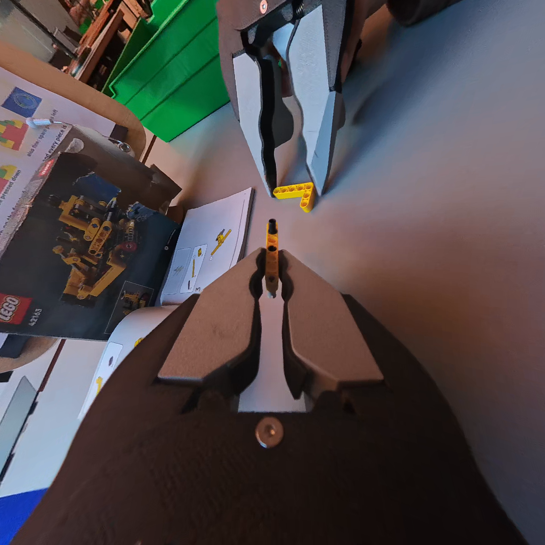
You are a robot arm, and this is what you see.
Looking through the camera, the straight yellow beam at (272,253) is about 5.4 inches away.
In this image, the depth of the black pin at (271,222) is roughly 6.0 inches.
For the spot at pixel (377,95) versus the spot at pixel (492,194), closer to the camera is the spot at pixel (492,194).
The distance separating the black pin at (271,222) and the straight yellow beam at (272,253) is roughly 1.1 inches.
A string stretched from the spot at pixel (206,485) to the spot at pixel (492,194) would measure 6.8 inches.
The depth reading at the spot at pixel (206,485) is 1.7 inches.
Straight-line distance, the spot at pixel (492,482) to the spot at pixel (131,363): 5.6 inches.
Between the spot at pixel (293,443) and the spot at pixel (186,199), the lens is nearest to the spot at pixel (293,443).
